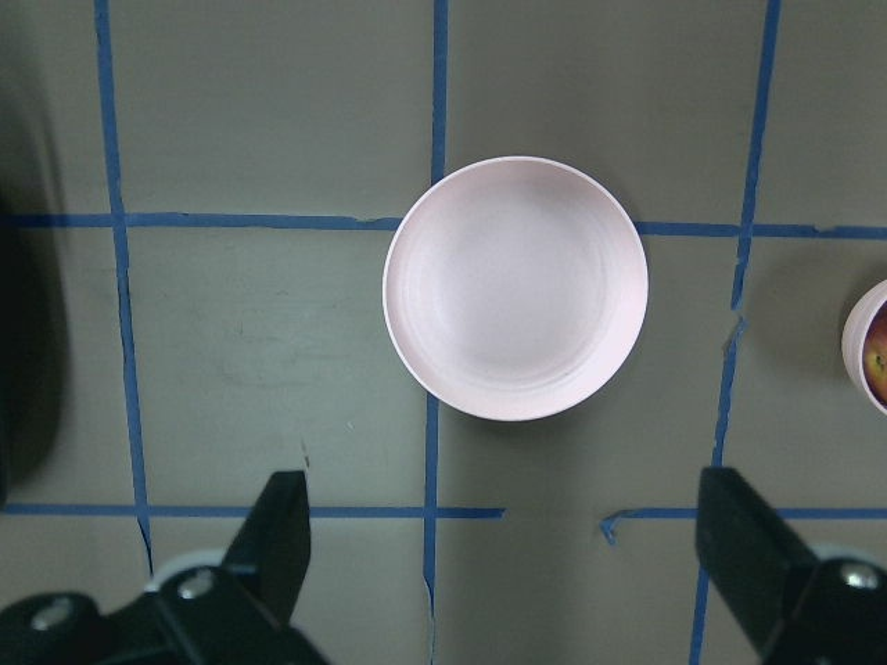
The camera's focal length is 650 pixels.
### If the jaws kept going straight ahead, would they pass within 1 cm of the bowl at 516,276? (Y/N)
N

